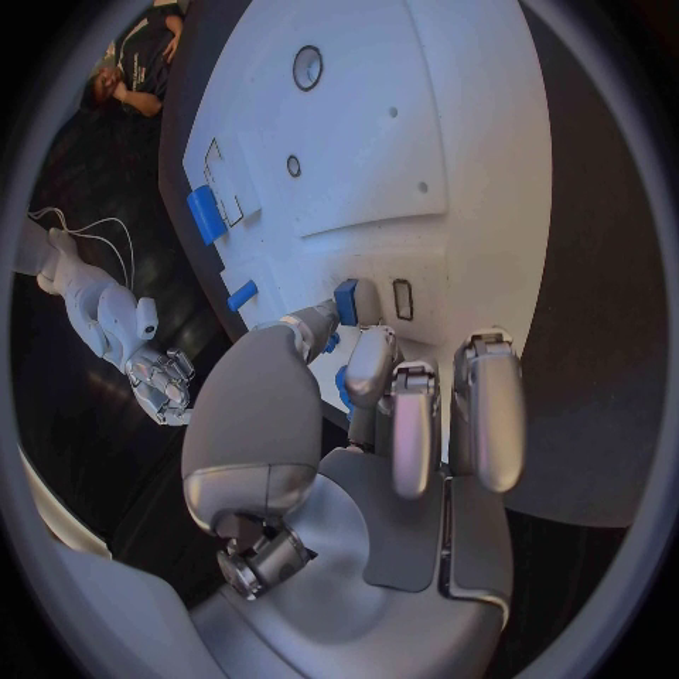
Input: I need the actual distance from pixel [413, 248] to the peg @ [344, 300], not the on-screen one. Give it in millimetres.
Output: About 52 mm
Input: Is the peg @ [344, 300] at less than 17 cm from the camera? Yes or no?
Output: Yes
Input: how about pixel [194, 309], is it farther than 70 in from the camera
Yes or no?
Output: No
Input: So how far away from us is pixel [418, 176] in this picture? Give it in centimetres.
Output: About 7.4 cm
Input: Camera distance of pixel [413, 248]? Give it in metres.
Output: About 0.098 m
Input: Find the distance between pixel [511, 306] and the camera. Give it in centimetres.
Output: About 8.2 cm
